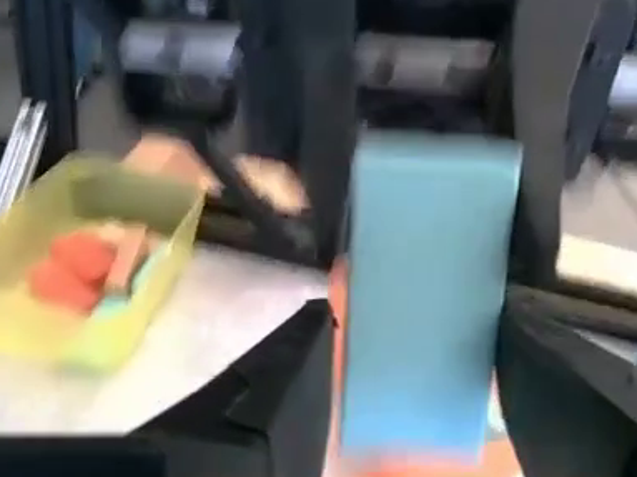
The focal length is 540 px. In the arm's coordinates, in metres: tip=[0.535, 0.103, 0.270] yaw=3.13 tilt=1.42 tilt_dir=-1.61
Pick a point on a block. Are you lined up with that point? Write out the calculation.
Block: at (433, 181)
Spot straight below the gripper: (409, 331)
Offset right in the image: about -0.005 m, ignoring height (the point only appears right of the landing spot because of the viewpoint)
Offset up in the image: about -0.002 m
Image right, in the arm's axes = (cos(yaw), sin(yaw)) = (cos(3.13), sin(3.13)) = (-1.000, 0.012)
Image up, in the arm's axes = (-sin(yaw), cos(yaw)) = (-0.012, -1.000)
Move = offset right * image right + offset up * image up = -0.005 * (-1.000, 0.012) + (-0.002) * (-0.012, -1.000) = (0.005, 0.002) m
Goal = tip + move = (0.535, 0.103) + (0.005, 0.002) = (0.540, 0.105) m
Distance to move = sqrt(0.005^2 + 0.002^2) = 0.005 m
Lined up (within 0.02 m)? 0.005 < 0.02, so yes
